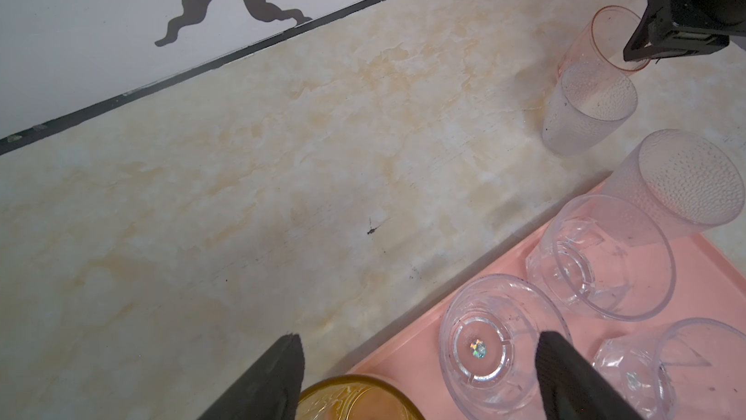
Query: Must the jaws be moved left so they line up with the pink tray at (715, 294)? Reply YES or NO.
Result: NO
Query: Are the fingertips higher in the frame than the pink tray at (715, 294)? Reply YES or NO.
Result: NO.
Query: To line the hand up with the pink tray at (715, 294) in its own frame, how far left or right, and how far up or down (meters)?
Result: It's 0.286 m right and 0.136 m down.
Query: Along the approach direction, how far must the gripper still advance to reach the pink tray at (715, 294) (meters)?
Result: 0.149 m from the fingertips.
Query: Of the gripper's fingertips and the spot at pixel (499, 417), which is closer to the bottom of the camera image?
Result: The spot at pixel (499, 417) is closer to the bottom edge than the gripper's fingertips.
